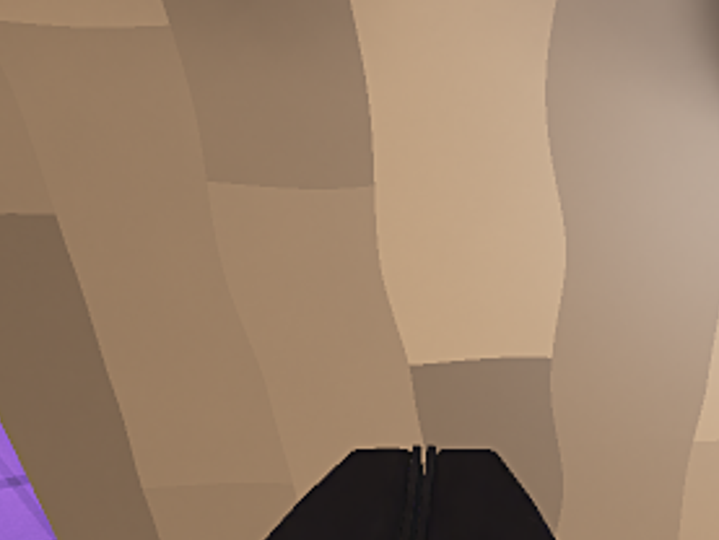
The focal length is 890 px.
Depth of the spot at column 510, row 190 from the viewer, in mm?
I'd estimate 165 millimetres.
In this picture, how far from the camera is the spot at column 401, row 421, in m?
The spot at column 401, row 421 sits about 0.197 metres away.
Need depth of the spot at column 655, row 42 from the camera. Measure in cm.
It's about 14.8 centimetres away.
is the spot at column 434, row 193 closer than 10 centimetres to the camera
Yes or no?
No
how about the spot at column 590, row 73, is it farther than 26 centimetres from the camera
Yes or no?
No
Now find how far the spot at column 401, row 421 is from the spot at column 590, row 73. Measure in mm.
It comes to 86 millimetres.
